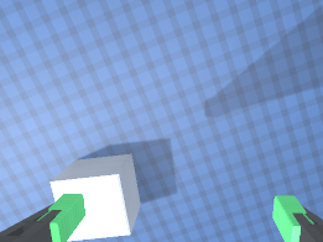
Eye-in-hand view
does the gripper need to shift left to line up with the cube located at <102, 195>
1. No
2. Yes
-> 2.
